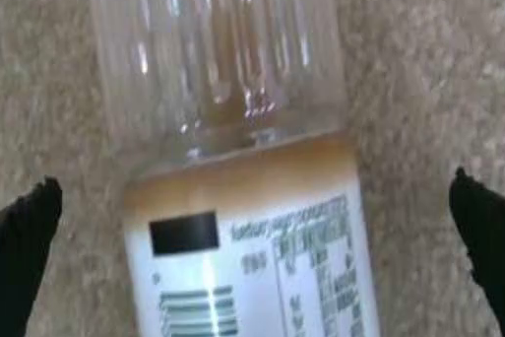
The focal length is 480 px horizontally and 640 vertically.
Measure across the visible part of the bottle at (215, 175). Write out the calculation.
Physical size ~ 4.7 cm
Edges: (126, 188), (354, 156)
Size in pixels = sqrt((354 - 126)**2 + (188 - 156)**2) = 230 px
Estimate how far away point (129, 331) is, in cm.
15.1
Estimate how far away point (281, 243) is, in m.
0.087
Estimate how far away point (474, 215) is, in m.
0.111
